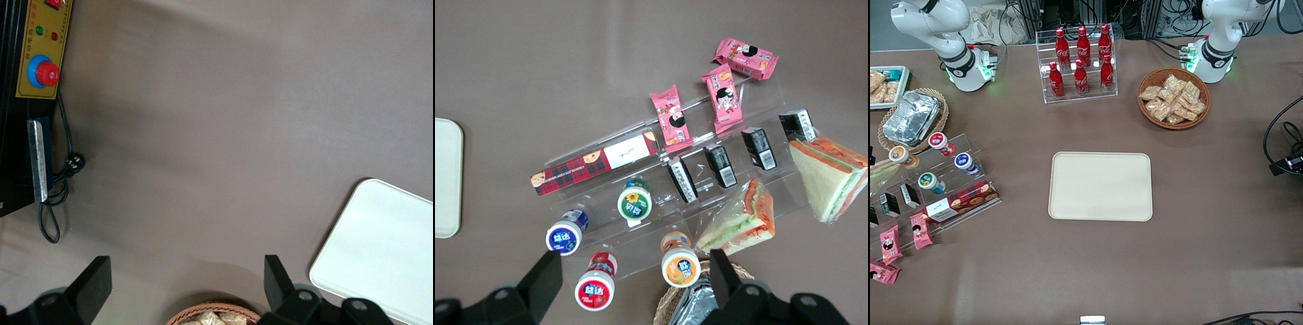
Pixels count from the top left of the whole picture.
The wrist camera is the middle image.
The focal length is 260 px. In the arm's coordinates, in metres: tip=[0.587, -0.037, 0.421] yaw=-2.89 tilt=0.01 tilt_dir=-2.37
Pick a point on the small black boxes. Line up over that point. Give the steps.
Small black boxes: at (720, 165)
Where the gripper would land: (650, 164)
Gap right in the picture ≈ 0.120 m
Gap up in the picture ≈ 0.010 m
Picture right, in the arm's axes = (cos(yaw), sin(yaw)) = (cos(-2.89), sin(-2.89)) = (-0.969, -0.249)
Picture up, in the arm's axes = (-sin(yaw), cos(yaw)) = (0.249, -0.969)
Move = gap right · picture right + gap up · picture up = 0.120 · (-0.969, -0.249) + 0.010 · (0.249, -0.969) = (-0.114, -0.040) m
New position = tip + move = (0.587, -0.037) + (-0.114, -0.040) = (0.473, -0.077) m
Length of the move = √((-0.114)² + (-0.040)²) = 0.121 m
Already lined up (within 0.02 m)? 0.121 ≥ 0.02, so no
